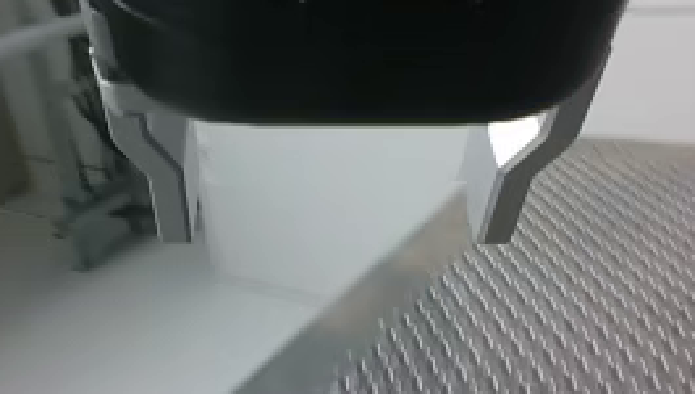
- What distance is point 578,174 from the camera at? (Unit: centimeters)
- 76.2 centimeters
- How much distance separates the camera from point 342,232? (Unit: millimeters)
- 1697 millimeters
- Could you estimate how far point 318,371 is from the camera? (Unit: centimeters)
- 52.0 centimeters
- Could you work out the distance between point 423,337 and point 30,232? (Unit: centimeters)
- 219.7 centimeters
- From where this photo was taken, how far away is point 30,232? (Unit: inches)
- 97.2 inches
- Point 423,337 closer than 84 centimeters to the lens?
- Yes
